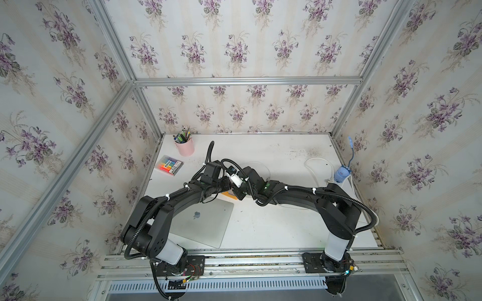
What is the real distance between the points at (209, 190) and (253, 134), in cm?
66.5
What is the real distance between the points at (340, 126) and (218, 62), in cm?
84.4
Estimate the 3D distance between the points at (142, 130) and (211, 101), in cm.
43.1
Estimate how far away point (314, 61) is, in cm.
92.6
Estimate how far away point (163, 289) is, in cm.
69.4
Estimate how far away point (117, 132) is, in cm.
85.9
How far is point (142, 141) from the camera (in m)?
1.076
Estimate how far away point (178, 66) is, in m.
0.919
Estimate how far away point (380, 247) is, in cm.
81.2
